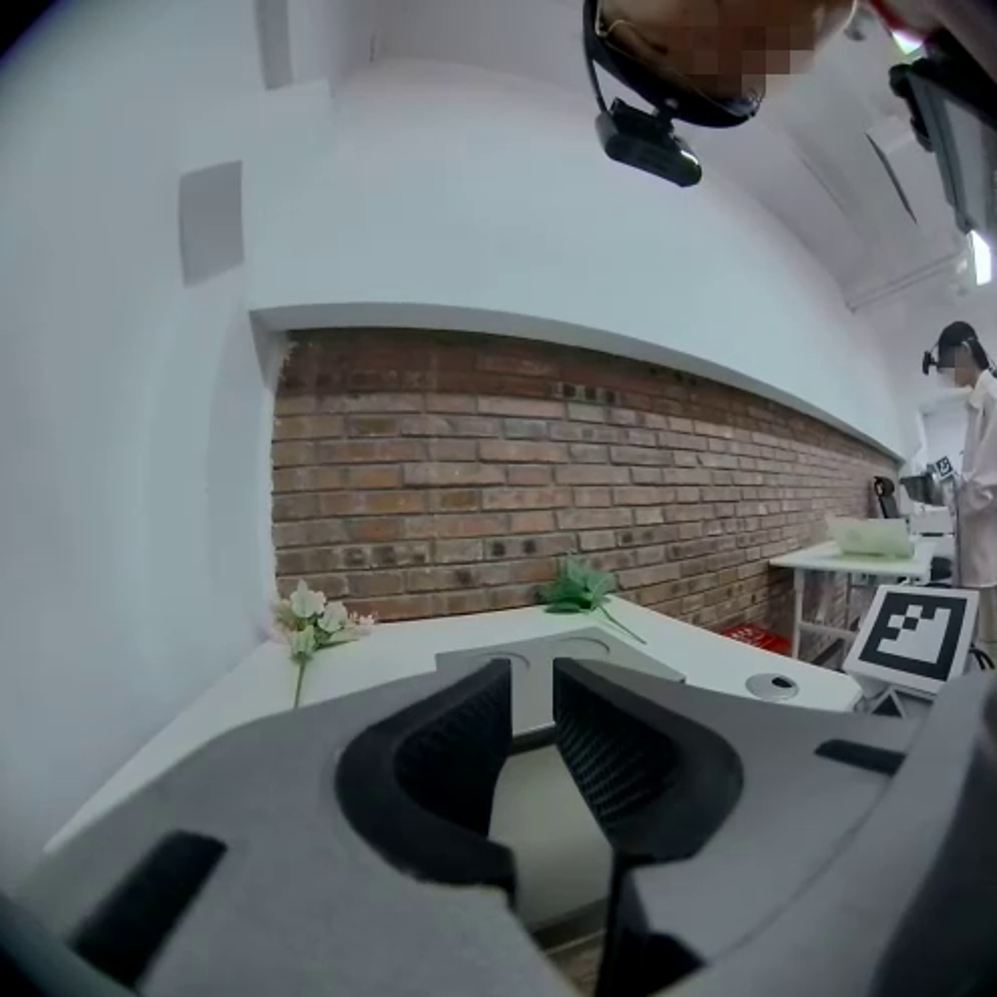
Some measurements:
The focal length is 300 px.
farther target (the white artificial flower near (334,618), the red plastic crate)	the red plastic crate
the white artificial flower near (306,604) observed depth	0.456 m
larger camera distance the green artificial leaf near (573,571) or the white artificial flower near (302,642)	the green artificial leaf
